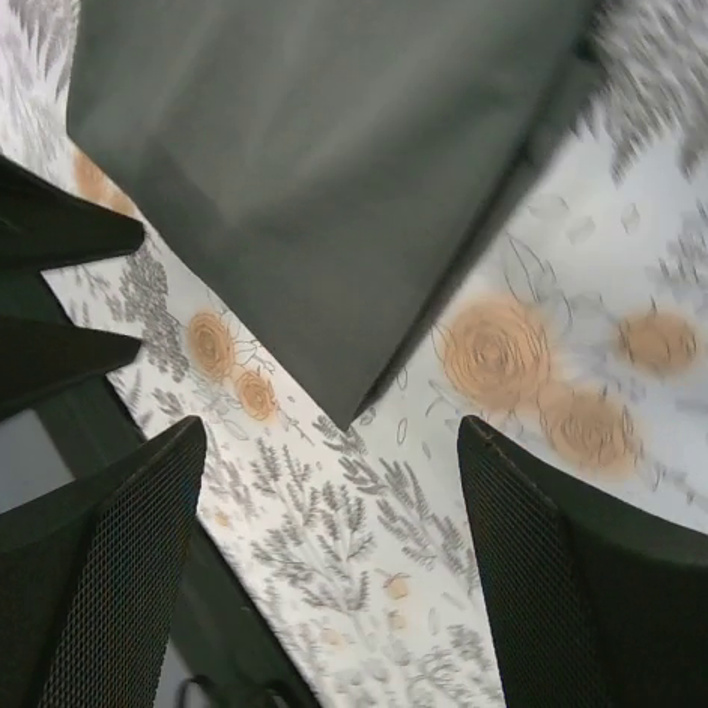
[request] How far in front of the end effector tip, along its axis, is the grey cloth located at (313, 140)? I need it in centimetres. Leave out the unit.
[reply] 12.2
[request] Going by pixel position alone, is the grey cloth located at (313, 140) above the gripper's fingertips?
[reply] yes
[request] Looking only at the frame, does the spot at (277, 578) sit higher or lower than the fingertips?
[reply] lower
